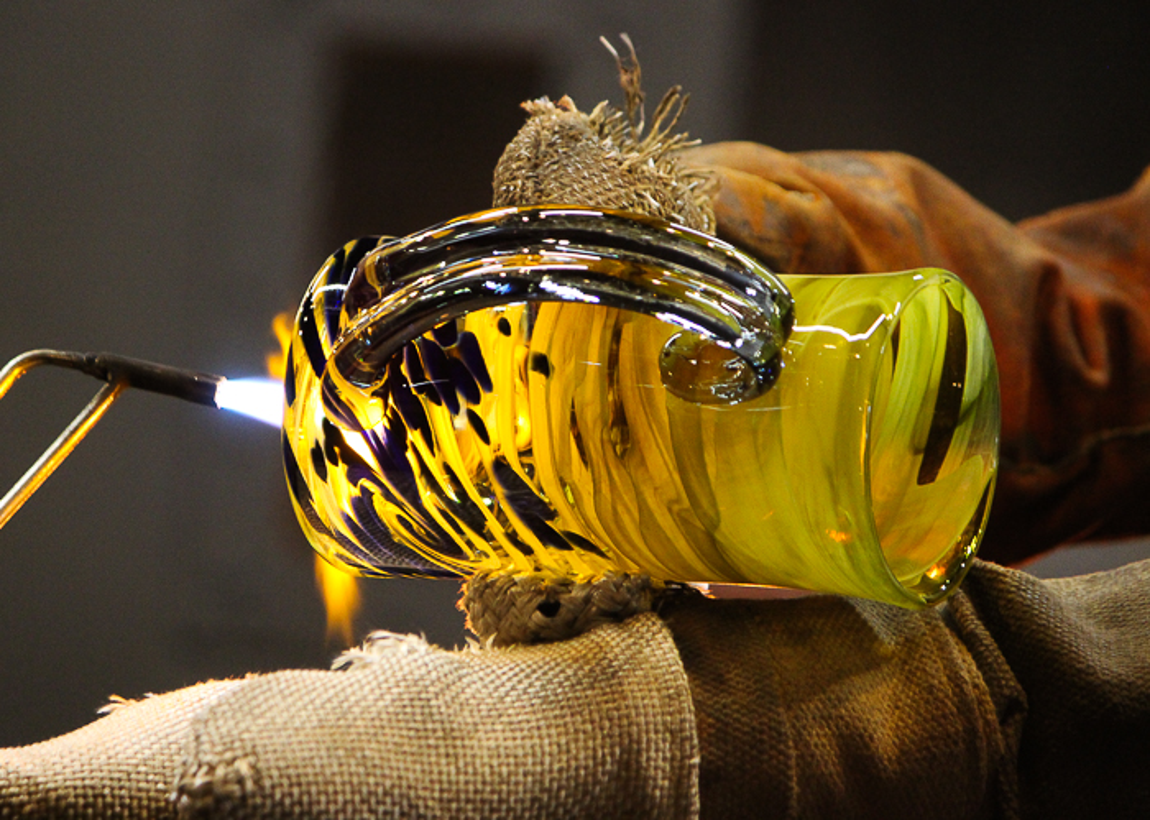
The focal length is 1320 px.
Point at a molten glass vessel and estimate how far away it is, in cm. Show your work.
Position in the image: (639, 410)
Endpoints: (285, 380), (994, 439)
Size in pixels = sqrt((994 - 285)**2 + (439 - 380)**2) = 711 px
True size ~ 17.4 cm
Depth = focal length * true size / size in pixels = 1320 * 17.4 / 711 = 32.3 cm
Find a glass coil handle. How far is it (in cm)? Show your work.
Position in the image: (565, 275)
Endpoints: (345, 294), (792, 301)
Size in pixels = sqrt((792 - 345)**2 + (301 - 294)**2) = 447 px
True size ~ 10.2 cm
Depth = focal length * true size / size in pixels = 1320 * 10.2 / 447 = 30.1 cm
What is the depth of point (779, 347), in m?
0.298
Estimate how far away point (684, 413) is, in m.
0.310
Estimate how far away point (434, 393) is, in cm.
33.1
